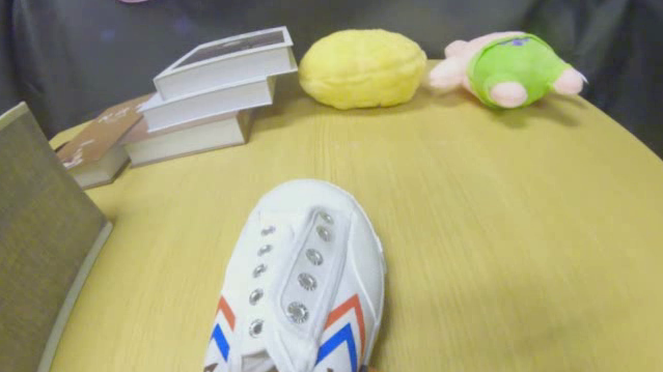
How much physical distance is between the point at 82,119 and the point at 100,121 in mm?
490

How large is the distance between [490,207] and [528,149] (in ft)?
0.435

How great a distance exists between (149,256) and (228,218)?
3.25 inches

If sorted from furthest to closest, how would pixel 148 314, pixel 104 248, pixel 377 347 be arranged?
pixel 104 248 > pixel 148 314 > pixel 377 347

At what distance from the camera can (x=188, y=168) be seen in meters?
0.384

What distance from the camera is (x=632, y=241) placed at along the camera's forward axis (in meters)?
0.203

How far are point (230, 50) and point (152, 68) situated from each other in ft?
1.900

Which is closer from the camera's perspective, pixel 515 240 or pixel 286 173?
pixel 515 240

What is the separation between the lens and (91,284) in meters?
0.242

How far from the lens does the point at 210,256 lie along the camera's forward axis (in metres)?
0.256

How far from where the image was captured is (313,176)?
0.330m

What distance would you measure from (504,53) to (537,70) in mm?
47

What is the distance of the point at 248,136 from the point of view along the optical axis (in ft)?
1.402

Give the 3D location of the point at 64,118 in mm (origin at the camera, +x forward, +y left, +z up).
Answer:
(834, 850, 303)

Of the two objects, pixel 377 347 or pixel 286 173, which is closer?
pixel 377 347

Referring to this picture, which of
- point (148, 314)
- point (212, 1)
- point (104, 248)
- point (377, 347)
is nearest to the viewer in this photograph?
point (377, 347)

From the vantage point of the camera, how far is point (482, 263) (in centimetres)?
21.2

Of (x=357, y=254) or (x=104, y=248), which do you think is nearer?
(x=357, y=254)

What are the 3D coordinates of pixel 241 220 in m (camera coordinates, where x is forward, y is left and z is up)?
(0.290, 0.079, -0.033)

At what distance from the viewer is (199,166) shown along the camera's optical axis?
385mm

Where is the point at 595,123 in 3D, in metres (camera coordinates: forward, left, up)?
(0.387, -0.382, 0.129)

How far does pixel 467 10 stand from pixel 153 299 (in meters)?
0.893

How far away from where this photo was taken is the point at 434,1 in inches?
27.14
